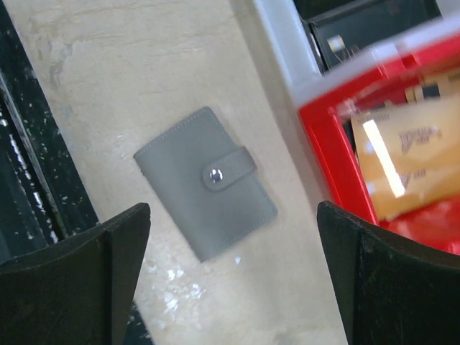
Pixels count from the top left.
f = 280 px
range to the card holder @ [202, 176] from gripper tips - 0.09 m
